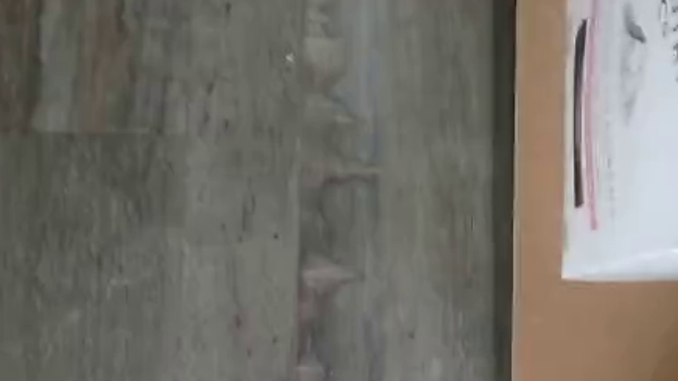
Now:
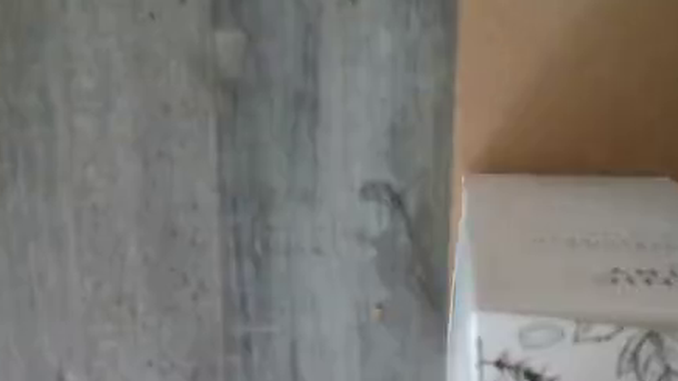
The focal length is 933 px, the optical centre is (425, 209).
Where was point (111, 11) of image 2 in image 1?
[215, 349]
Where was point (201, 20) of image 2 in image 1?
[288, 355]
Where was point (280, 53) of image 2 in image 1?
[351, 380]
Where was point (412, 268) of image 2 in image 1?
out of view
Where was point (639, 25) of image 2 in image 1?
[651, 359]
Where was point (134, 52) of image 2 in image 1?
out of view
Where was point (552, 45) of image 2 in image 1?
[586, 375]
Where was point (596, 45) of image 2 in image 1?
[619, 375]
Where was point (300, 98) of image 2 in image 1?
out of view
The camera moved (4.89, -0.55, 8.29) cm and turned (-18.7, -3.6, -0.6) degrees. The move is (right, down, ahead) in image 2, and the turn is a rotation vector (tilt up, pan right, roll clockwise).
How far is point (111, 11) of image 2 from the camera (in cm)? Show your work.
Same point in image 1: (215, 349)
Lens distortion: small
With the camera's turn undone = (215, 349) rotated by (18.7, 3.6, 0.6) degrees = (276, 40)
Shift in x = 276 − 111 = 165 px
Pixels from centre = 276 − 425 = -149 px
Depth = (focal length × move right − pixels from centre × move ahead) / shift = (933 × 4.89 − (-149) × 8.29) / 165 = (4562.37 − (-1235.21)) / 165 = 5797.58 / 165 = 35.1 cm
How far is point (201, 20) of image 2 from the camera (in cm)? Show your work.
Same point in image 1: (288, 355)
Lens distortion: small
With the camera's turn undone = (288, 355) rotated by (18.7, 3.6, 0.6) degrees = (348, 47)
Shift in x = 348 − 201 = 147 px
Pixels from centre = 348 − 425 = -77 px
Depth = (focal length × move right − pixels from centre × move ahead) / shift = (933 × 4.89 − (-77) × 8.29) / 147 = (4562.37 − (-638.33)) / 147 = 5200.7 / 147 = 35.4 cm
